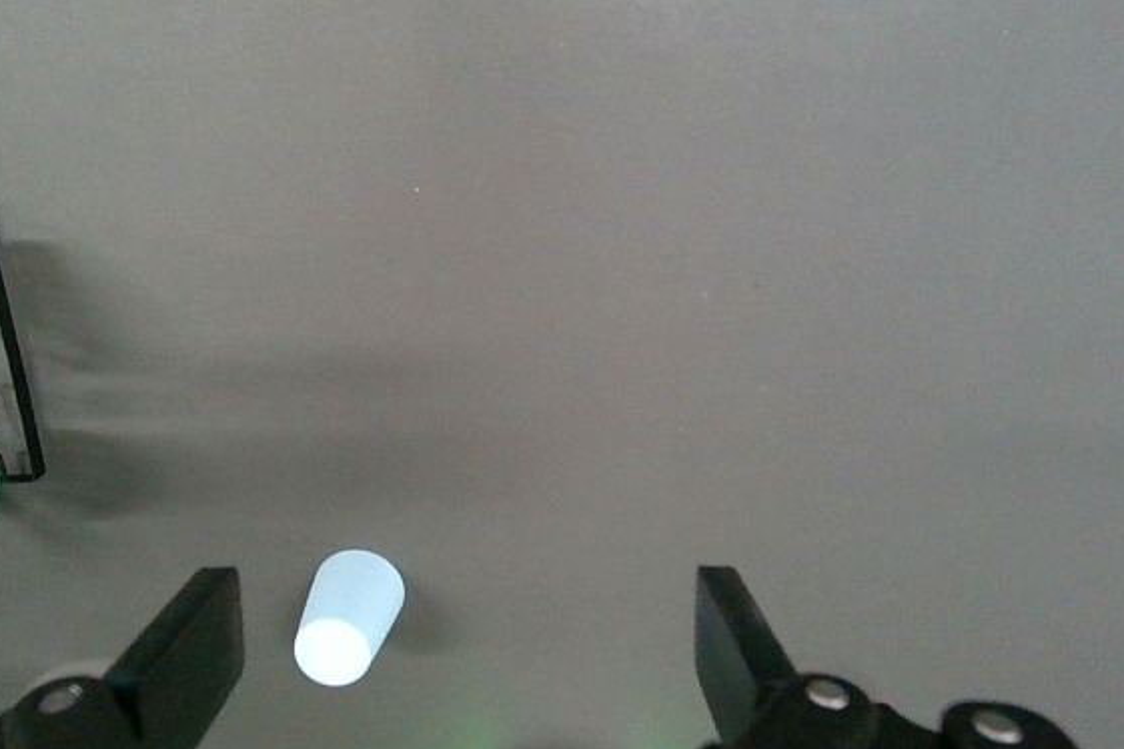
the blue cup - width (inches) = 2.7
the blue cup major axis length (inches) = 4.1
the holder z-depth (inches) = 24.0
